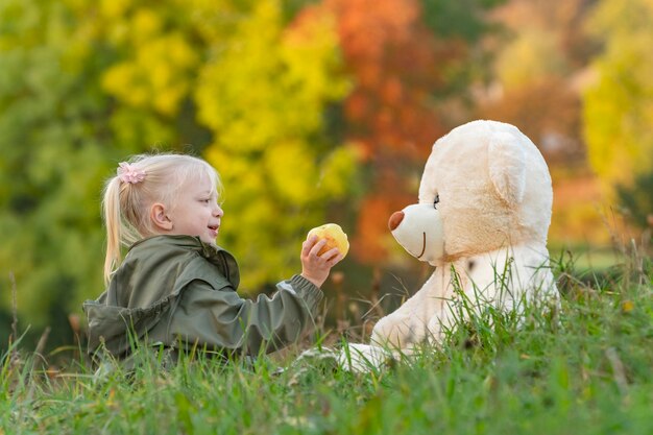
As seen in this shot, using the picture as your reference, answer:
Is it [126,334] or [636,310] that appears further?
[126,334]

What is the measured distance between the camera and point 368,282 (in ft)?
75.8

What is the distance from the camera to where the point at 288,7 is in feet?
81.2

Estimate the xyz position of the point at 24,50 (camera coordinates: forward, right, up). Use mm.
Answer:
(24594, -6402, 3538)

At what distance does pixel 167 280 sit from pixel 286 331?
0.49 meters

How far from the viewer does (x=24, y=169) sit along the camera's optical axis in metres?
24.4

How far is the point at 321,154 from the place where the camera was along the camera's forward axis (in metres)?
23.3

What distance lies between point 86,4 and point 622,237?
2115 cm

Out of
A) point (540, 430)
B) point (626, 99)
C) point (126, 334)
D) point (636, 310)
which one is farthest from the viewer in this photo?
point (626, 99)

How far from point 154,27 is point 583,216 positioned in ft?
56.0

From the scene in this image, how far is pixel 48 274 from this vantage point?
75.7 feet

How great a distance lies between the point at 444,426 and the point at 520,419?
18cm

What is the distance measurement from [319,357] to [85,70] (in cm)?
2150

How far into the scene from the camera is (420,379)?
3166 millimetres

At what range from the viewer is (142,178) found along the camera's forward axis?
450cm

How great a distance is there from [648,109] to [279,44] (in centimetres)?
1761

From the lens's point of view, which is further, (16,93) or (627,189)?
(16,93)

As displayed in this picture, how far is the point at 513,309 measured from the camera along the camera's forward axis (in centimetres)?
361

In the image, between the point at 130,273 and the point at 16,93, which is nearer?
the point at 130,273

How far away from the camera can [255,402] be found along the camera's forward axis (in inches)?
124

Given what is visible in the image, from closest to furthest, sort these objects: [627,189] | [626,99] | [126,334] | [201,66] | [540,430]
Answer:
[540,430] < [126,334] < [627,189] < [201,66] < [626,99]

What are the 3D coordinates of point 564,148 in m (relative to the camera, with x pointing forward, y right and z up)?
(52.88, 10.86, 3.14)

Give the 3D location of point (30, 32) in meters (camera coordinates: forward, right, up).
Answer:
(24.75, -6.31, 3.94)
